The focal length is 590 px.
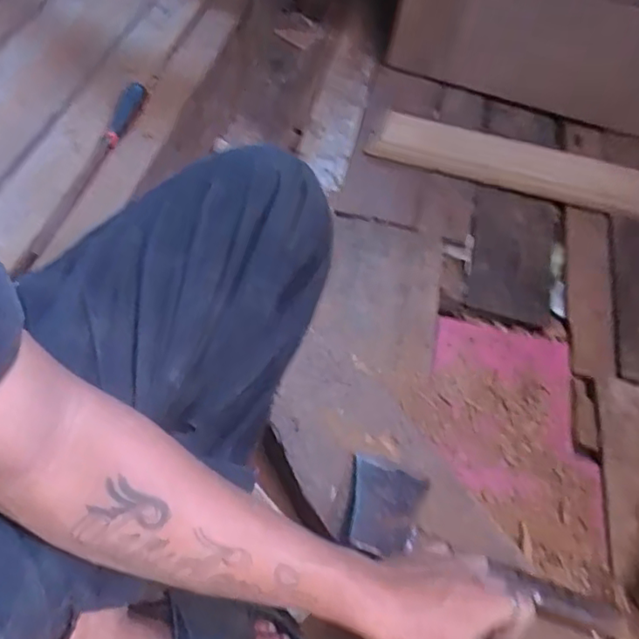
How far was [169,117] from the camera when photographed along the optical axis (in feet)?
2.803

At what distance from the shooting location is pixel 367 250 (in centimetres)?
87.1

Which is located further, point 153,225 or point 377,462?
point 377,462

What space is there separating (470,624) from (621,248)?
739 mm

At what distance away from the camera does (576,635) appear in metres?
0.527

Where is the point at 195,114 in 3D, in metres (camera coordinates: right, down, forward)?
(-0.224, -0.369, 1.072)

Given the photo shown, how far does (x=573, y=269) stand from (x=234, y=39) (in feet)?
2.457

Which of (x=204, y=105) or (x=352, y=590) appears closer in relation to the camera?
(x=352, y=590)

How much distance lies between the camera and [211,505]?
364 millimetres

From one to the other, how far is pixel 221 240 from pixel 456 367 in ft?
1.464

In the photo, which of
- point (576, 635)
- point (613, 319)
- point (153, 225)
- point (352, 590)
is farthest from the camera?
point (613, 319)

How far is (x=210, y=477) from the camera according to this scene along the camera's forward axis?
1.241 ft

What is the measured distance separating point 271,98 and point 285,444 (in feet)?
2.551

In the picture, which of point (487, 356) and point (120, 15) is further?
point (120, 15)

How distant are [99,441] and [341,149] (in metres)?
0.783

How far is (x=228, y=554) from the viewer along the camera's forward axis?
0.356 m

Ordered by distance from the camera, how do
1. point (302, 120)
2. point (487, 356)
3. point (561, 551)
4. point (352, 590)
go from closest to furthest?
point (352, 590) → point (561, 551) → point (487, 356) → point (302, 120)

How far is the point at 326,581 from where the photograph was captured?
0.377m

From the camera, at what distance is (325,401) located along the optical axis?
664 millimetres

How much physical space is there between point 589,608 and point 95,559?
43.1cm

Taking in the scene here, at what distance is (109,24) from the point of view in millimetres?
1000

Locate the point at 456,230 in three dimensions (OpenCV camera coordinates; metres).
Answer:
(0.220, -0.142, 0.950)

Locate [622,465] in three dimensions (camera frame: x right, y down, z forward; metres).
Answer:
(0.368, 0.177, 0.720)
